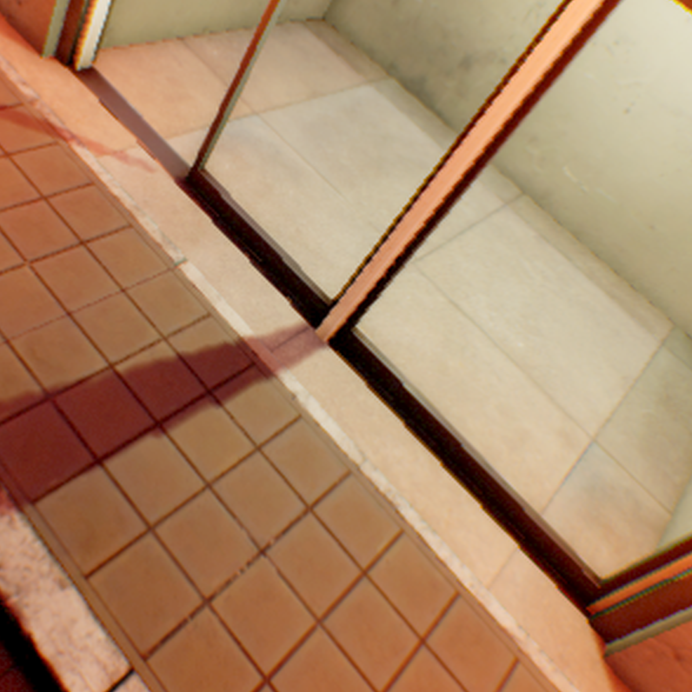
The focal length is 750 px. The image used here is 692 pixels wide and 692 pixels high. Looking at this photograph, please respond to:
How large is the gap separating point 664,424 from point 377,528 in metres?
2.53

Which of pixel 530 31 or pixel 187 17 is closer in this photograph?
pixel 187 17

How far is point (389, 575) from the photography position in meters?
3.47

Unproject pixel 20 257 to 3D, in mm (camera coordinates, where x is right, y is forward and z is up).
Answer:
(-1577, 3411, 428)

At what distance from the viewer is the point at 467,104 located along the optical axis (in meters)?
6.28

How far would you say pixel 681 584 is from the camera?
3.54 metres

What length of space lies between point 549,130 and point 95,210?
3.76 metres

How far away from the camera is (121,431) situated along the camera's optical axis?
3.17 m

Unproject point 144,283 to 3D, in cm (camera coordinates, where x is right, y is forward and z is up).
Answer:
(-104, 372, 33)

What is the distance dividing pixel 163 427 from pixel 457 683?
160 centimetres

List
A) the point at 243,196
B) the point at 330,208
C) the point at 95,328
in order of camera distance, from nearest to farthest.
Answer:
1. the point at 95,328
2. the point at 243,196
3. the point at 330,208

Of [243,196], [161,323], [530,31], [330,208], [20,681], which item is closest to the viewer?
[20,681]

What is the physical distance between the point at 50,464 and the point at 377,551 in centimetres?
149

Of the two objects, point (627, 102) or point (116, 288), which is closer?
point (116, 288)

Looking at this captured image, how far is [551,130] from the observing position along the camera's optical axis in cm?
602

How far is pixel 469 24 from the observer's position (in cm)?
600

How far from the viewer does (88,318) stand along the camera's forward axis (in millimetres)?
3414

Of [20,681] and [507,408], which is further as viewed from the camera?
[507,408]

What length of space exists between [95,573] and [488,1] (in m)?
5.10

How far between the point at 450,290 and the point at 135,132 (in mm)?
2242

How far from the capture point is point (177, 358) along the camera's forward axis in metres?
3.55

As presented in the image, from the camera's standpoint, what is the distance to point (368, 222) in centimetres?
502

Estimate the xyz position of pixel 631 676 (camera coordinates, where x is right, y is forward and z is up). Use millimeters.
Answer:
(1222, 3756, -1437)
